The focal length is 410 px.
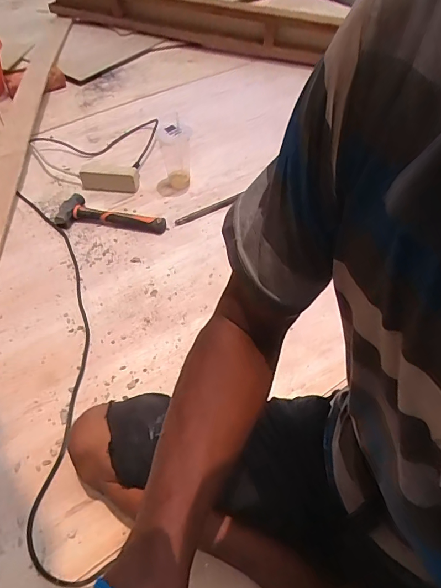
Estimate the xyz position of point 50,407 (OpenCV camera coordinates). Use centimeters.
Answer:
(-30.9, 20.6, 74.6)

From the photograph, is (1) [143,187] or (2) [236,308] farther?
(1) [143,187]

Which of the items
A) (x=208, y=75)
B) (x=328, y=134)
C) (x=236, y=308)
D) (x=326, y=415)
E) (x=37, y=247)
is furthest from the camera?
(x=208, y=75)

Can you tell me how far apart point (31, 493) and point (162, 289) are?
455 millimetres

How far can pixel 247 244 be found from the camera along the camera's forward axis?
13.58 inches

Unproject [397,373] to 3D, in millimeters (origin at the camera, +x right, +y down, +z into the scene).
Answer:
(117, 52, 272)

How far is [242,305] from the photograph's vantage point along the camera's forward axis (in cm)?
37.4

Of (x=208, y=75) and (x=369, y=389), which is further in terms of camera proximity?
(x=208, y=75)

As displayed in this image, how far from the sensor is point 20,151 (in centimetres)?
115.9

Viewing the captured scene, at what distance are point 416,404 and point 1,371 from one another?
757 mm

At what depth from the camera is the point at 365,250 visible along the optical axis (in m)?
0.256

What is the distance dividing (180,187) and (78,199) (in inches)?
10.84

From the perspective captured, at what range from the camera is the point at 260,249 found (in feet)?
1.090

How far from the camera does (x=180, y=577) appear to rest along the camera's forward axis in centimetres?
25.9

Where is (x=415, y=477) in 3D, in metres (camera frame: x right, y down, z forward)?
(0.146, 0.137, 0.307)

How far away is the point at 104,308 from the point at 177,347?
0.624 feet

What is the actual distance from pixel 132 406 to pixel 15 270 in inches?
19.51

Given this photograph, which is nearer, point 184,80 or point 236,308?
point 236,308

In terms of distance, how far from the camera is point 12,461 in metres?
0.687

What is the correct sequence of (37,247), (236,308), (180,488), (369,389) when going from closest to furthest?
1. (180,488)
2. (369,389)
3. (236,308)
4. (37,247)

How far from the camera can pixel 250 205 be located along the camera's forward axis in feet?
1.160

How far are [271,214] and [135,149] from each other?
1034 mm

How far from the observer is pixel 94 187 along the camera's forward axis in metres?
1.094
